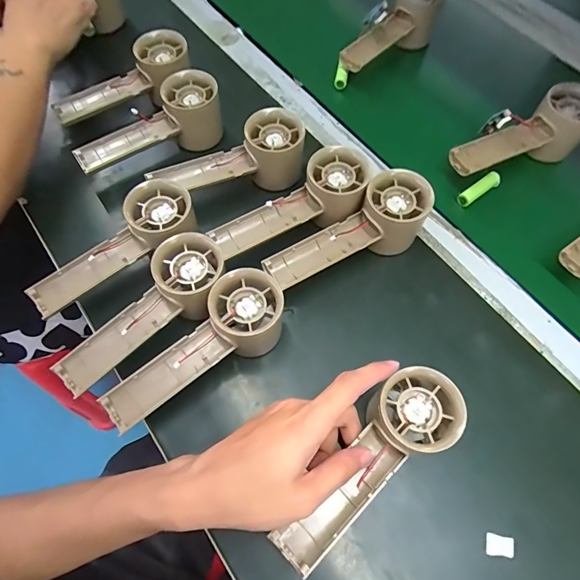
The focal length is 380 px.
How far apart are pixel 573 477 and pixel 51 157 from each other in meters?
0.568

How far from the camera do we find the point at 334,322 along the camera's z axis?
347 millimetres

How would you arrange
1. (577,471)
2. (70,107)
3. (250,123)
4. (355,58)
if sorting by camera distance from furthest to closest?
(355,58) > (70,107) > (250,123) > (577,471)

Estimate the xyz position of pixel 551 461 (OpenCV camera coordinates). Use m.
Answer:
(0.202, 0.134, 0.295)

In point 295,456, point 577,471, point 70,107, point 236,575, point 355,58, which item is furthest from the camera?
point 355,58

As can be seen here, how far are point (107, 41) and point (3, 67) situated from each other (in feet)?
0.653

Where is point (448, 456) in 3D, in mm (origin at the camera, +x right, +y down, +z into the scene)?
(123, 130, 294)

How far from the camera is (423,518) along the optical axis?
272mm

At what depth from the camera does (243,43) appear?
535mm

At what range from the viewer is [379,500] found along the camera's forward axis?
277mm

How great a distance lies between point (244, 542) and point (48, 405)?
176.7cm

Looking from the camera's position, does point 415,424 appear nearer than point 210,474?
No

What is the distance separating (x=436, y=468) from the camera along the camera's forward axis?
11.36 inches

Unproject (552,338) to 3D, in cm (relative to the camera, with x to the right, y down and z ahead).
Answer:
(23.0, 4.3, 34.4)

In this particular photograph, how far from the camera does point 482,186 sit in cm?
41.9

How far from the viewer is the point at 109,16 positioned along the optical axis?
496 mm

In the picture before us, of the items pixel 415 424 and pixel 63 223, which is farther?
pixel 63 223

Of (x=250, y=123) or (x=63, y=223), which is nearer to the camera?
(x=250, y=123)

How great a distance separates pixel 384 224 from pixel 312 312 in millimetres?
106

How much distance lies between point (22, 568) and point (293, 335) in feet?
0.881

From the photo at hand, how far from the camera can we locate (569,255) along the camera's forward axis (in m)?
0.358

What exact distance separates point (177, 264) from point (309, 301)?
0.397 ft

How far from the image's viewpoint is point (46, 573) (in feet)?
0.881
